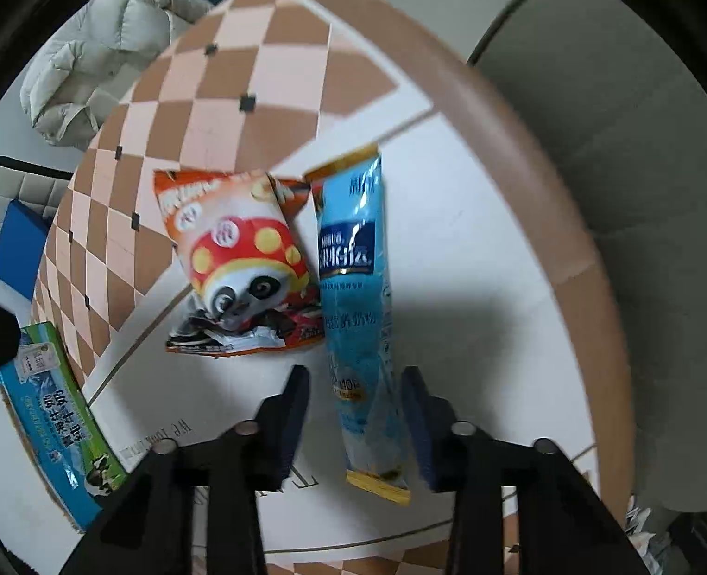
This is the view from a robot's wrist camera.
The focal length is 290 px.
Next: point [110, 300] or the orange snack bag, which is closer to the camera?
orange snack bag
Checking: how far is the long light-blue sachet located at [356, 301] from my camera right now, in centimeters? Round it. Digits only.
11
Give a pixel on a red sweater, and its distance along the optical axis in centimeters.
red sweater not visible
